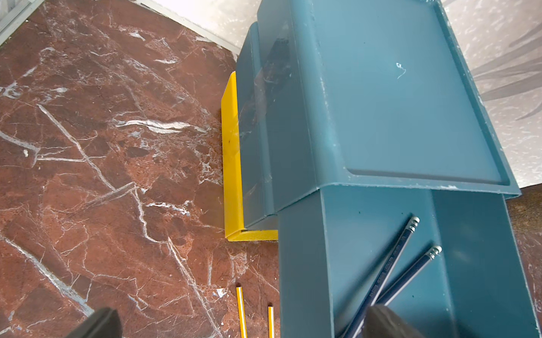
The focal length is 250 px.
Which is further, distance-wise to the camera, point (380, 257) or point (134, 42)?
point (134, 42)

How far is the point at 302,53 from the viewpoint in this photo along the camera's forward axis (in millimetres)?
192

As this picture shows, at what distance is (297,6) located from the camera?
0.667ft

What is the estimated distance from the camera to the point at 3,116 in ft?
0.889

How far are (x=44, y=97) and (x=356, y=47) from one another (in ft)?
1.211

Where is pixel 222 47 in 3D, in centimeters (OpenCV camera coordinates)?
(-8.9, -20.2, 45.2)

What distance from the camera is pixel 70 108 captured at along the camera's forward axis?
307 millimetres

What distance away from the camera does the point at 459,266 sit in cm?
26.3

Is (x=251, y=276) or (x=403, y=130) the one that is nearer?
(x=403, y=130)

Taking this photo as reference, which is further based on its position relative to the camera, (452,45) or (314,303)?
(452,45)

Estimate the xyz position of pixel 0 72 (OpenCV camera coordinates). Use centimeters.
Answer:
(-34.3, -11.5, 28.5)

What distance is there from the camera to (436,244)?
27.9 centimetres

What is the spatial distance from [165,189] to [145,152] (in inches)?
2.23

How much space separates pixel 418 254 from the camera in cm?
26.2

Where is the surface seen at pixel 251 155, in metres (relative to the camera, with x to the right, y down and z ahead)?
(-0.022, -0.013, 0.266)

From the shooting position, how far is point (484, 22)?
1.323ft

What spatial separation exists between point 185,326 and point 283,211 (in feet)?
0.640

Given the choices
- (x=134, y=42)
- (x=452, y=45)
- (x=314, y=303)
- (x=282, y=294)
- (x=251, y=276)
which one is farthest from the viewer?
(x=134, y=42)

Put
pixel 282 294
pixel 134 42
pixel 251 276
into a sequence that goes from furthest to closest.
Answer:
1. pixel 134 42
2. pixel 251 276
3. pixel 282 294

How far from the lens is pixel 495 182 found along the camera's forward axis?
229 millimetres

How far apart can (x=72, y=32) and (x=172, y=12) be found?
16.5cm

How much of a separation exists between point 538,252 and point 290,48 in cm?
75.5

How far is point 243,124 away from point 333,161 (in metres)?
0.157
